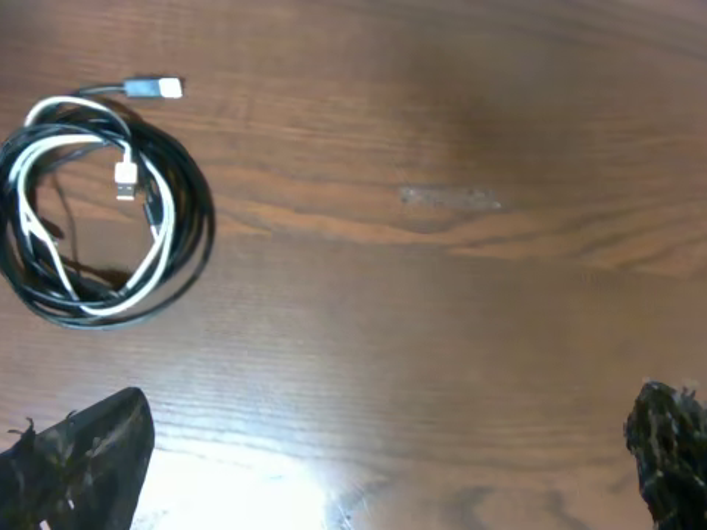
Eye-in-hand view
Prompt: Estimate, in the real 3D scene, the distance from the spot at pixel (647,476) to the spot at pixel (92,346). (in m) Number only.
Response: 0.381

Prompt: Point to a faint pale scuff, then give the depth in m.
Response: (452,198), 0.385 meters

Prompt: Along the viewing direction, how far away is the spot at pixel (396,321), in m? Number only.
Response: 0.377

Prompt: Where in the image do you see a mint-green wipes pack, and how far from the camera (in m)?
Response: Not found.

